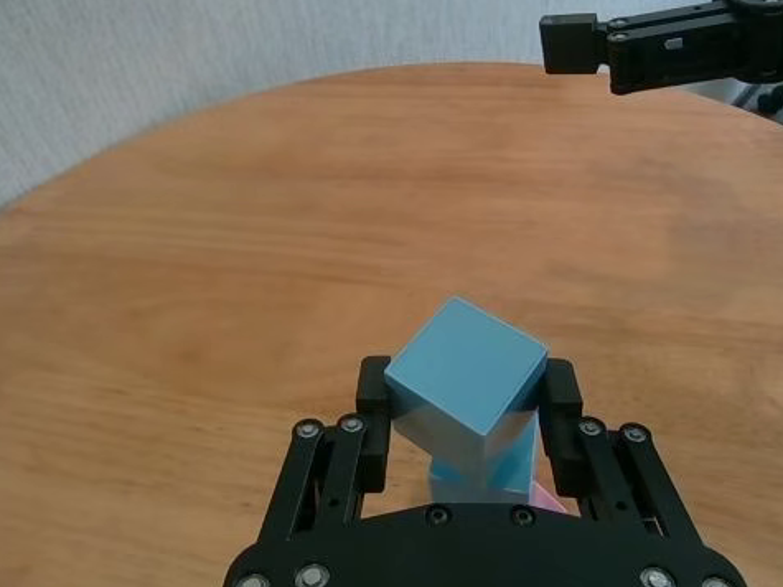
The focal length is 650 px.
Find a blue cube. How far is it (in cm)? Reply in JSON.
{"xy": [460, 383], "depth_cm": 15.8}
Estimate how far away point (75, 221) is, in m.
0.394
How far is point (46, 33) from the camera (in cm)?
39.9
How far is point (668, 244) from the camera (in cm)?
32.7
